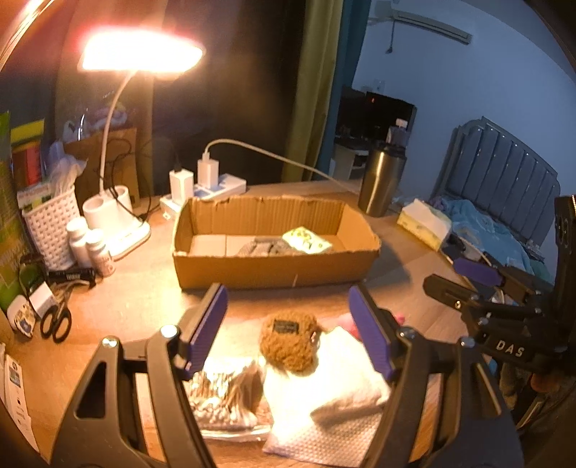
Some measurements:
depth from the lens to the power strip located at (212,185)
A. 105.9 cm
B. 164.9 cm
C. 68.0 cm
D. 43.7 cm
D. 43.7 cm

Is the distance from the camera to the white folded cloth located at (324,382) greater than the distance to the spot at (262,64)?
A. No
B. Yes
A. No

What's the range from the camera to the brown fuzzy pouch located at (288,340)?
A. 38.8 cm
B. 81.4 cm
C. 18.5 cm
C. 18.5 cm

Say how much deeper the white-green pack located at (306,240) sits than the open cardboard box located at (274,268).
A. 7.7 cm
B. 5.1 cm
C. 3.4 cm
A. 7.7 cm

